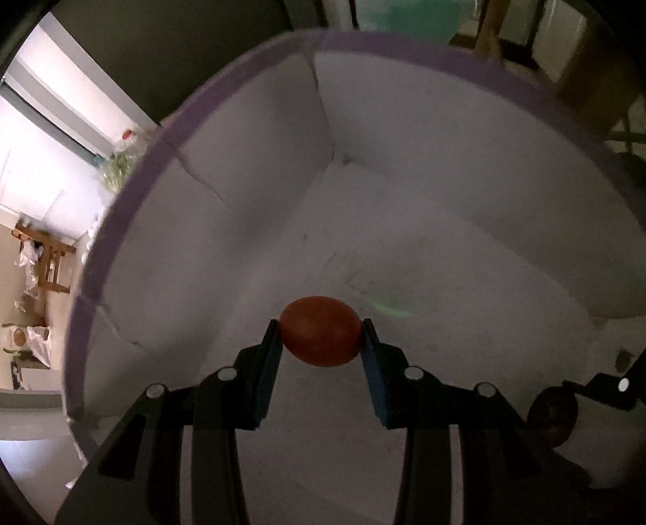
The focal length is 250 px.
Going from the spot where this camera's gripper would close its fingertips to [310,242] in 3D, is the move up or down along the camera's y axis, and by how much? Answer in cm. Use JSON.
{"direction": "up", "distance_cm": 5.0}

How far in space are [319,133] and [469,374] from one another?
0.188 metres

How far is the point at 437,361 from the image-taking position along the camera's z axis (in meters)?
0.135

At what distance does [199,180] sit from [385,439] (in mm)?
183

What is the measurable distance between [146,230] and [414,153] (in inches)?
5.97

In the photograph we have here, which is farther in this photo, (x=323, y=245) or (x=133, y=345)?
(x=323, y=245)

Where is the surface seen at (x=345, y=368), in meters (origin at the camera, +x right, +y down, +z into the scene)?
(0.014, 0.064, 0.144)

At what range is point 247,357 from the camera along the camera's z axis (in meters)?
0.084

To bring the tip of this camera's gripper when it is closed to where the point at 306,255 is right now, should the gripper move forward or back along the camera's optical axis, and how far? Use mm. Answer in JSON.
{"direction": "forward", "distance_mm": 36}

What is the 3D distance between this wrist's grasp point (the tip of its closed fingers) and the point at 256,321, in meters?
0.054

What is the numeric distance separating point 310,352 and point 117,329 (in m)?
0.097

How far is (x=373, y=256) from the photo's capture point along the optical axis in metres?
0.158

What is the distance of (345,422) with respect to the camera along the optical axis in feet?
0.445

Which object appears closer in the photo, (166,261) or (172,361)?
(166,261)

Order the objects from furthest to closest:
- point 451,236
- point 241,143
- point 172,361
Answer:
point 451,236 > point 172,361 > point 241,143

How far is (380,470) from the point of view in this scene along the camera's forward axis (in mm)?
122

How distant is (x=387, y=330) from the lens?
0.478 ft

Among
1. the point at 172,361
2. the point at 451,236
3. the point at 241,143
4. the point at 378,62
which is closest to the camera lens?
the point at 378,62

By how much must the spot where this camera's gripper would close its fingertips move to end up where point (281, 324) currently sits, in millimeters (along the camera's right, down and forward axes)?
(-18, -9, -23)

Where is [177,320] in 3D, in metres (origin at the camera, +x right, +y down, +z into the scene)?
(-0.085, 0.032, 0.126)

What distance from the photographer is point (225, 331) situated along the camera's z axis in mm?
163

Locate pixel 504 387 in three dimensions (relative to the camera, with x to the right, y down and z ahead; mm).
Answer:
(125, 83, 120)

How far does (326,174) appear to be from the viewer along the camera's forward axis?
0.585 ft

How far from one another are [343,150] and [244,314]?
138mm

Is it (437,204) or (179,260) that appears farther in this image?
(437,204)

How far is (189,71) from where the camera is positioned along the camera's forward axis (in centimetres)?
46.7
